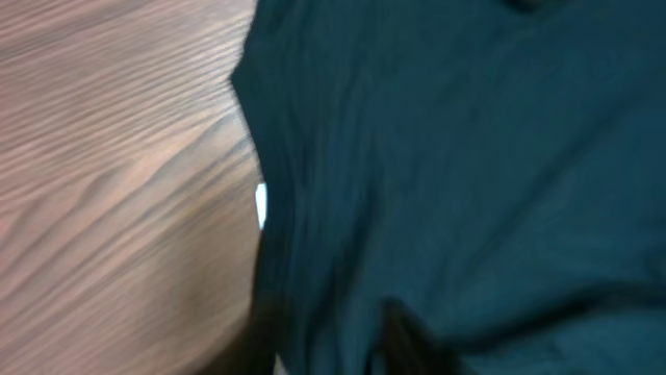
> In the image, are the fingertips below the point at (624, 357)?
No.
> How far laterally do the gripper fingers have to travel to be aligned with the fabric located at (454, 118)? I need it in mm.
89 mm right.
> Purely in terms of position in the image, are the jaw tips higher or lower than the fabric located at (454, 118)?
Lower.
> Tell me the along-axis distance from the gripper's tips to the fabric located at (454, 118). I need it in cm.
17.6 cm.
